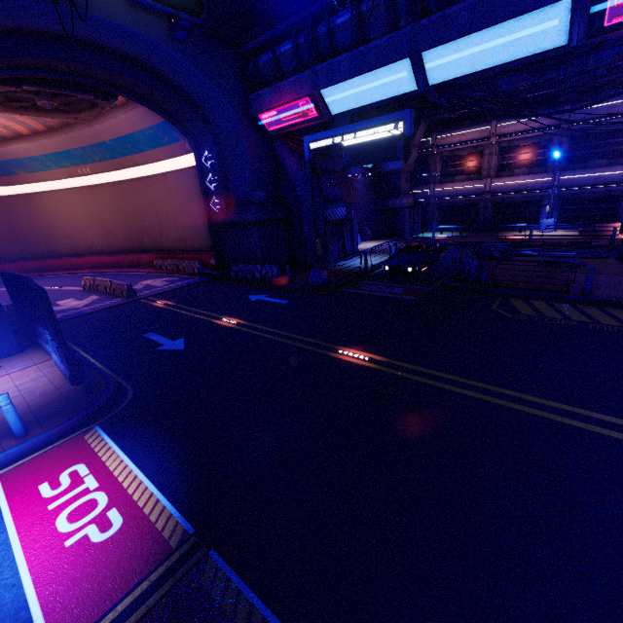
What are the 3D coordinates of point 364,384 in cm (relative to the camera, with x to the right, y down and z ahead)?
(137, 187, 805)

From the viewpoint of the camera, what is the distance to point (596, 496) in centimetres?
469

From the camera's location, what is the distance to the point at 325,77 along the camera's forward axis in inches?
578

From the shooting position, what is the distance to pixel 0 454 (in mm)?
6523

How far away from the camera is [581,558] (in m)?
3.96

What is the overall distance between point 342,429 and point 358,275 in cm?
1277

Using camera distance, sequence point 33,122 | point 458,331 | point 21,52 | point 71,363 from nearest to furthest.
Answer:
point 71,363
point 458,331
point 21,52
point 33,122

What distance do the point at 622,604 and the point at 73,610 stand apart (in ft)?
21.4

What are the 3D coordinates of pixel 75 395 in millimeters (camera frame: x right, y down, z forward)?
(-6406, 2285, 8453)

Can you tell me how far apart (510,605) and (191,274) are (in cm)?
2405

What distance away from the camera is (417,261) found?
54.9ft

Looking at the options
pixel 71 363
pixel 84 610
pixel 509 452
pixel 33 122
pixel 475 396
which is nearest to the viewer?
pixel 84 610

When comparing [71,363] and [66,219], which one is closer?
[71,363]

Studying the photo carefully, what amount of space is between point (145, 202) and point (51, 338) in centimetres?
2087

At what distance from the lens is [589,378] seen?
7414mm

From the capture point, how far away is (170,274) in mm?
24938

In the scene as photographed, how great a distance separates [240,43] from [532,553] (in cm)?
2282

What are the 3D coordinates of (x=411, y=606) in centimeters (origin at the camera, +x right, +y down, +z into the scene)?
(117, 347, 365)

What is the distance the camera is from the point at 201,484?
219 inches

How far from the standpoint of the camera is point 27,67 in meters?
14.3

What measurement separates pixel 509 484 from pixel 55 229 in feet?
133

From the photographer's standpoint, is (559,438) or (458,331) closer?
(559,438)

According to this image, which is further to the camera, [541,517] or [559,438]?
[559,438]
